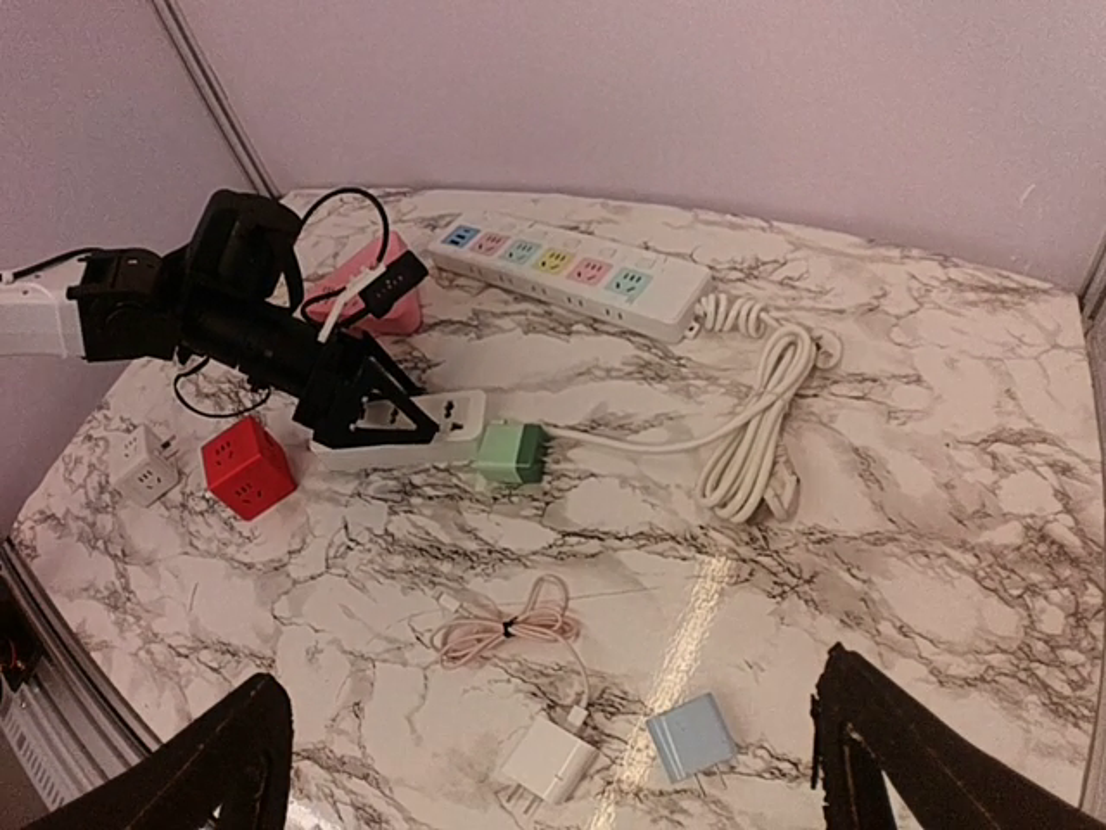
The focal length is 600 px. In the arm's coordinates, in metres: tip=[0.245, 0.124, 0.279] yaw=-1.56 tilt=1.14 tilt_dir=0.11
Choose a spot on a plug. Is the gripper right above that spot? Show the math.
Plug: at (550, 761)
Spot straight below the gripper: (643, 781)
Error right in the picture ≈ -0.051 m
Error up in the picture ≈ 0.015 m
Picture right, in the arm's axes = (cos(yaw), sin(yaw)) = (cos(-1.56), sin(-1.56)) = (0.011, -1.000)
Picture up, in the arm's axes = (-sin(yaw), cos(yaw)) = (1.000, 0.011)
Move = error right × picture right + error up × picture up = -0.051 × (0.011, -1.000) + 0.015 × (1.000, 0.011) = (0.014, 0.051) m
New position = tip + move = (0.245, 0.124) + (0.014, 0.051) = (0.259, 0.175) m
Distance to move = √(0.014² + 0.051²) = 0.053 m
Lined up (within 0.02 m)? 0.053 ≥ 0.02, so no
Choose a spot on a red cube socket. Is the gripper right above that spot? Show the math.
Red cube socket: at (247, 471)
Spot straight below the gripper: (643, 781)
Error right in the picture ≈ -0.298 m
Error up in the picture ≈ 0.233 m
Picture right, in the arm's axes = (cos(yaw), sin(yaw)) = (cos(-1.56), sin(-1.56)) = (0.011, -1.000)
Picture up, in the arm's axes = (-sin(yaw), cos(yaw)) = (1.000, 0.011)
Move = error right × picture right + error up × picture up = -0.298 × (0.011, -1.000) + 0.233 × (1.000, 0.011) = (0.230, 0.301) m
New position = tip + move = (0.245, 0.124) + (0.230, 0.301) = (0.475, 0.425) m
Distance to move = √(0.230² + 0.301²) = 0.379 m
Lined up (within 0.02 m)? 0.379 ≥ 0.02, so no
